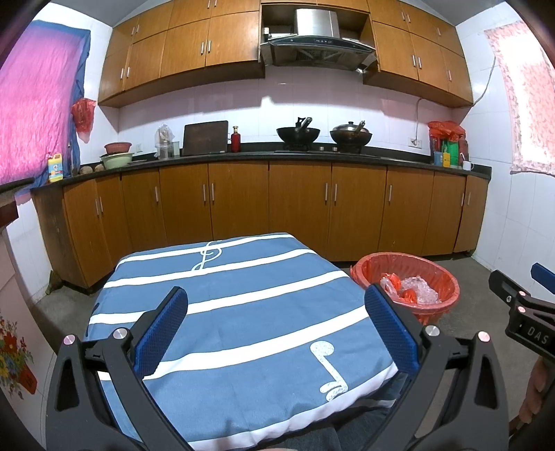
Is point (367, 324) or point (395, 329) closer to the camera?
point (395, 329)

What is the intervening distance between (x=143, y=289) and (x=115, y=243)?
1256 mm

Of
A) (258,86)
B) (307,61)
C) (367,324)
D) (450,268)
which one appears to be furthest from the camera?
(258,86)

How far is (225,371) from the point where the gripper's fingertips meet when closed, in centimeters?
19.4

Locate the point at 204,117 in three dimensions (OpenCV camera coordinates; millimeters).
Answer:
(-654, -971, 1663)

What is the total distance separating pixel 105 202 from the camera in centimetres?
113.3

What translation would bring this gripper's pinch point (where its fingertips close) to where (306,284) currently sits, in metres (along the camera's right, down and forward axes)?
(0.060, 0.088, 0.299)

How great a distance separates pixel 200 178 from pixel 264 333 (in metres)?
1.18

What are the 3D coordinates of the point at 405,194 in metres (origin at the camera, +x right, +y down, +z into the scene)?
(0.860, -0.208, 1.243)

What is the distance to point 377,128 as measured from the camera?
1622mm

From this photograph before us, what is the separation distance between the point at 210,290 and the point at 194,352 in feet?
0.54

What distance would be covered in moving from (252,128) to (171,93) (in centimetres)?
92.7

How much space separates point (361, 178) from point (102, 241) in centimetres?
178.5

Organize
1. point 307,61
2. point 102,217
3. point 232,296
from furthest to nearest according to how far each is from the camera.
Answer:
1. point 307,61
2. point 102,217
3. point 232,296

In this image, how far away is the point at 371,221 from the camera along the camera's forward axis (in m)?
1.31

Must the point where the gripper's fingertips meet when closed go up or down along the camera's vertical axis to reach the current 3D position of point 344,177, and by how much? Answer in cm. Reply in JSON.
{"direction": "up", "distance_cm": 33.0}

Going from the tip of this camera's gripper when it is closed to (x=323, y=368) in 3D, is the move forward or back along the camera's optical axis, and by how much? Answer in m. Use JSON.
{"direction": "forward", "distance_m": 0.103}

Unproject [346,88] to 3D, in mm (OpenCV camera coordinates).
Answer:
(609, -1207, 1532)

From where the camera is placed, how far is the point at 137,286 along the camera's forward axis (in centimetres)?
39.1

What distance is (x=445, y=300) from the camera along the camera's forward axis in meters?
0.37

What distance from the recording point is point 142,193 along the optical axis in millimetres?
1320

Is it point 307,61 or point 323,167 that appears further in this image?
point 307,61

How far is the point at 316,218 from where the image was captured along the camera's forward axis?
1.33m

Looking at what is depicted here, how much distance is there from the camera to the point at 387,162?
118.5 centimetres

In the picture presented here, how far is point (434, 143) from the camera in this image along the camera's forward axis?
149.9 centimetres

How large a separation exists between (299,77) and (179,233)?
5.283 feet
